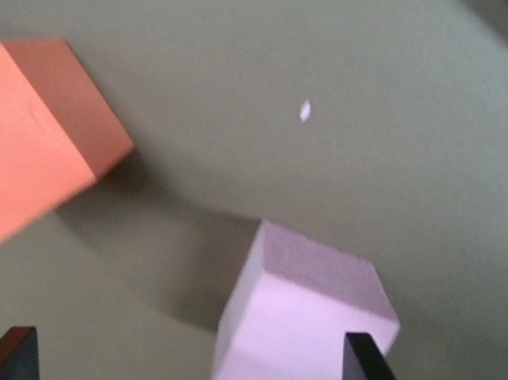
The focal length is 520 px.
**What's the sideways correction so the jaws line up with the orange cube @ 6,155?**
Just about 7 cm left.

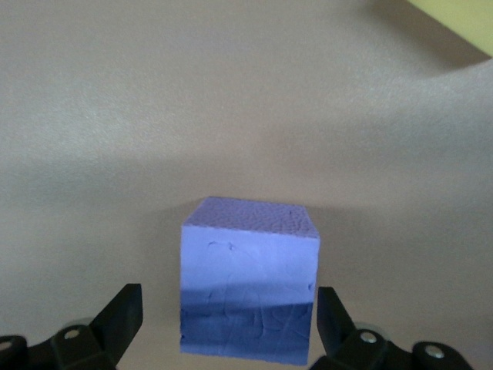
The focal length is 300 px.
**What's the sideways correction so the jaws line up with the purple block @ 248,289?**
Just about 1 cm right.

